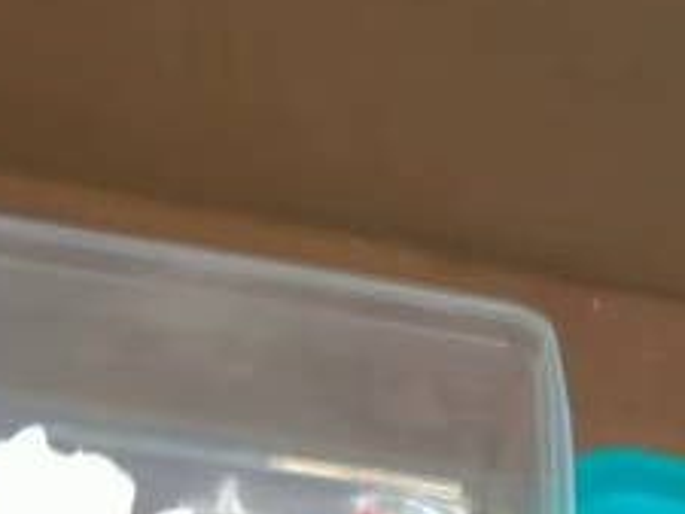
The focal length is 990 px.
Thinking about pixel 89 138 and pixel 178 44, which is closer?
pixel 178 44

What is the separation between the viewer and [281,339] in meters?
0.434

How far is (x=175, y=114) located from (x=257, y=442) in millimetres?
279

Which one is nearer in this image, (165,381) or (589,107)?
(165,381)

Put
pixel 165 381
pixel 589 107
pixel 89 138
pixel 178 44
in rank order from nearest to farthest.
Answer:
pixel 165 381 → pixel 589 107 → pixel 178 44 → pixel 89 138

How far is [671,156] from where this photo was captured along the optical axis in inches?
23.45

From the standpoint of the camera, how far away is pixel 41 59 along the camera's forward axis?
67.7 cm

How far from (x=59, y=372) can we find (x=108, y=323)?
0.039 metres

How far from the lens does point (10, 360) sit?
46.3 centimetres

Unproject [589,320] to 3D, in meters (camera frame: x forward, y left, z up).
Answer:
(0.608, -0.155, -0.041)

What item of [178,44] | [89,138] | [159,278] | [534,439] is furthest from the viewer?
[89,138]

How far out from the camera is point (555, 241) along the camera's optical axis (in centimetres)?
64.6

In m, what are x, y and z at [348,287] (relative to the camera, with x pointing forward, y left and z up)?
(0.417, -0.004, -0.013)

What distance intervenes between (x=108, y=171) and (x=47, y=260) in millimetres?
284

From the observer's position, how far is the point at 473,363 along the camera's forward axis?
41.9cm

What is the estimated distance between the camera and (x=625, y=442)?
1.660 ft

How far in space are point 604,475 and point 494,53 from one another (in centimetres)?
26.5

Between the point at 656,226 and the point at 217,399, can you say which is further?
the point at 656,226

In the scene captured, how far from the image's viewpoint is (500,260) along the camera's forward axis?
0.662m

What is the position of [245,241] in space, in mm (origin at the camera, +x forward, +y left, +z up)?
(654, 58, 10)

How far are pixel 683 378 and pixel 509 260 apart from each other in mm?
150

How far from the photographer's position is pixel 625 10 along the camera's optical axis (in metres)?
0.558
